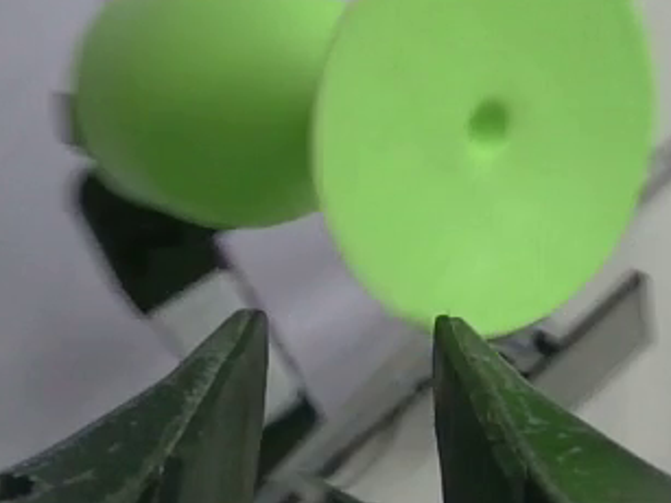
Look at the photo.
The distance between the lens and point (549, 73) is 153 millimeters.
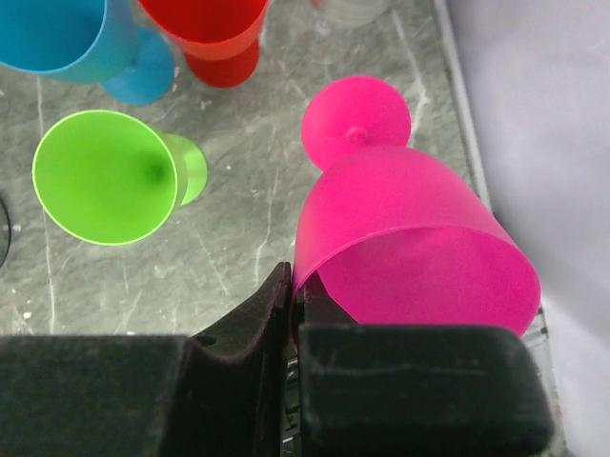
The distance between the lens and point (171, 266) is 406 millimeters.
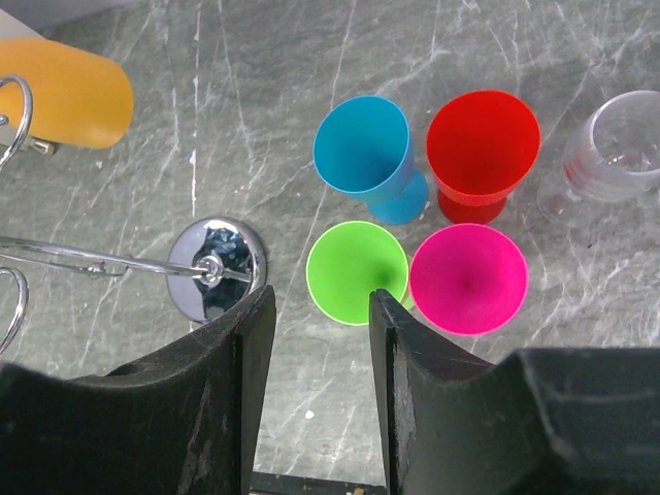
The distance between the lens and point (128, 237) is 602 millimeters.
